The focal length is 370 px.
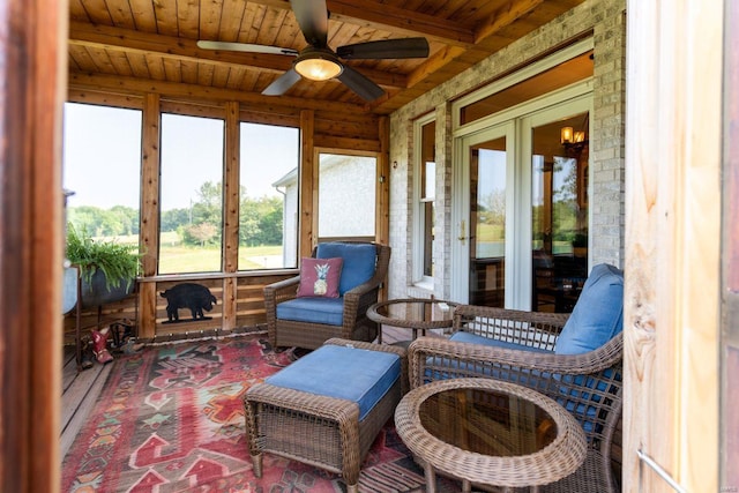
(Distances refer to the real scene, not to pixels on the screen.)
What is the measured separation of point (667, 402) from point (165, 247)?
458cm

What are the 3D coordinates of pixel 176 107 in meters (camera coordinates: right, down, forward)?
(-2.22, -1.59, 4.30)

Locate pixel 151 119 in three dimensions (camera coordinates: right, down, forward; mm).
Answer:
(-2401, -1401, 4133)

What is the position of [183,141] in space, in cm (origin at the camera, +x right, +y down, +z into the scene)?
(-215, -121, 433)

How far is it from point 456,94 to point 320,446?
3623 mm

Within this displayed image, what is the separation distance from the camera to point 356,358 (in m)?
2.03

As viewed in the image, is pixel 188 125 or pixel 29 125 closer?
pixel 29 125

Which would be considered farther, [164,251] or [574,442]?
[164,251]

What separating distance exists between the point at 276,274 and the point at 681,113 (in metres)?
4.45

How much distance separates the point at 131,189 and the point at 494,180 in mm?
3885

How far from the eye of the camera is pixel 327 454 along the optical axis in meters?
1.62

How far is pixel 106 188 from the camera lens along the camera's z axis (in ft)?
13.0

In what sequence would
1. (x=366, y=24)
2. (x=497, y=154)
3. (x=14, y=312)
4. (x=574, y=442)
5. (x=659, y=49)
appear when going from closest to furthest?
(x=14, y=312)
(x=659, y=49)
(x=574, y=442)
(x=366, y=24)
(x=497, y=154)

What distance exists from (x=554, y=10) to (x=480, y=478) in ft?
10.1

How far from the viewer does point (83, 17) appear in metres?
3.08

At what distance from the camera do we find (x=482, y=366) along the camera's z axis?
5.33 ft

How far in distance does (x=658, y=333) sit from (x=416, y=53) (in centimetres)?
240

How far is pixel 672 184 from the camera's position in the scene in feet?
2.06

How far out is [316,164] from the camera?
489 centimetres

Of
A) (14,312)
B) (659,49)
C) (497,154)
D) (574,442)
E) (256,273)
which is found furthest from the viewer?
(256,273)

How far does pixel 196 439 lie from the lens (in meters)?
2.06

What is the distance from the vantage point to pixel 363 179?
17.6ft

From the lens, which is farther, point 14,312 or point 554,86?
point 554,86
